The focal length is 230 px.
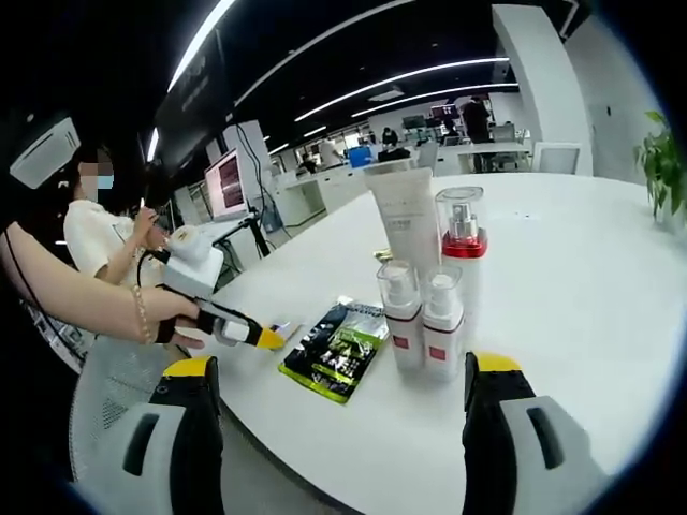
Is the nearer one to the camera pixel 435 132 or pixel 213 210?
pixel 213 210

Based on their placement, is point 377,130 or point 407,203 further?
point 377,130

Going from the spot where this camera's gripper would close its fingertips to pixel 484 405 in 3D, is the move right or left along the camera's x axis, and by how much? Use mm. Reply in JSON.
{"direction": "right", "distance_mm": 42}

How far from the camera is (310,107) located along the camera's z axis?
14.093ft

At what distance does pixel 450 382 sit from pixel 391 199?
0.614 feet

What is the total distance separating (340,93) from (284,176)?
2.35 m

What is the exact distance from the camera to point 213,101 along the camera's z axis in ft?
1.54

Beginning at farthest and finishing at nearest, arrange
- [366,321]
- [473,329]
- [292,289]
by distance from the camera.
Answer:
[292,289] > [366,321] > [473,329]

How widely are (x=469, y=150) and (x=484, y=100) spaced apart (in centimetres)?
347.7

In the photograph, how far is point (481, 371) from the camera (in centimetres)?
7.7

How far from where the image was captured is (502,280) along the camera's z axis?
27.3 cm

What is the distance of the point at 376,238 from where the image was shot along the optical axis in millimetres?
562

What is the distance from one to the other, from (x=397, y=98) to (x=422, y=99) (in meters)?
0.59

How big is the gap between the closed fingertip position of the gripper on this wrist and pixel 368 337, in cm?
15.2

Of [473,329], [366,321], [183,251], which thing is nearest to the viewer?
[473,329]

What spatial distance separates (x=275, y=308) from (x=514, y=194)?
74.4 cm

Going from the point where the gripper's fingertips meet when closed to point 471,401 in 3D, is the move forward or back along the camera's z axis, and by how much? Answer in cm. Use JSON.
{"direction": "back", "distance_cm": 5.8}

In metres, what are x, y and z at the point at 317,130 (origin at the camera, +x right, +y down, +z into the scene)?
(-0.575, -3.114, 4.887)

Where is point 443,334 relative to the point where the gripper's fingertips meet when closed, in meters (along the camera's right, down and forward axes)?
(0.066, 0.002, 0.024)

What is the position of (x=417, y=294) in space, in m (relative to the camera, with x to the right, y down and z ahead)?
(0.062, 0.030, 0.177)

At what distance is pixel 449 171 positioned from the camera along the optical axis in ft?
6.52

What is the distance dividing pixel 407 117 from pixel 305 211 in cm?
330.6

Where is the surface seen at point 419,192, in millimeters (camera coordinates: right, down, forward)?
(65, -55, 175)

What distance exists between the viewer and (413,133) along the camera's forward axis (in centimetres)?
441.6

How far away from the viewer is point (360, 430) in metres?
0.17

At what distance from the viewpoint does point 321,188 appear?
3.11m

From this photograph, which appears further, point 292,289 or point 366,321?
point 292,289
